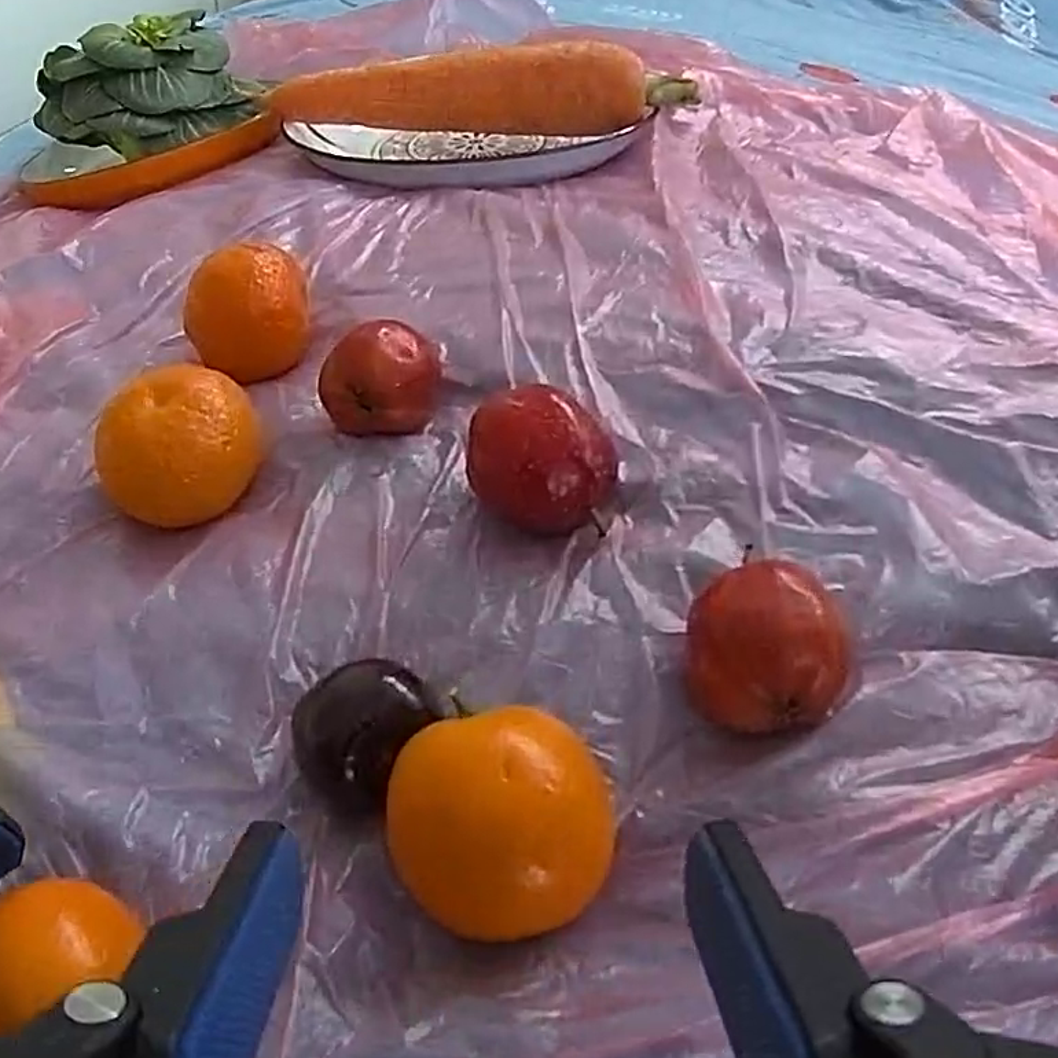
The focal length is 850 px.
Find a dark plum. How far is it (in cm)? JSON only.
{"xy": [362, 728], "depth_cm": 15.4}
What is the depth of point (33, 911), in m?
0.12
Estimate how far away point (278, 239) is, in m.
0.30
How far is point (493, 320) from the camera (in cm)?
24.2
